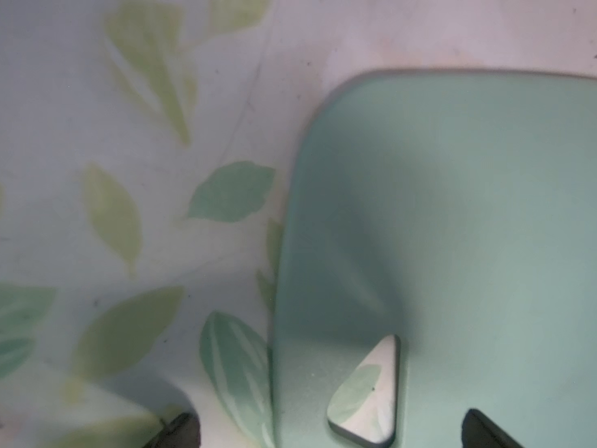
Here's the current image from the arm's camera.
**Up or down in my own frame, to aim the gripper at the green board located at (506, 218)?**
Shift up.

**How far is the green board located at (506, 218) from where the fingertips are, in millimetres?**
Estimated at 98mm.

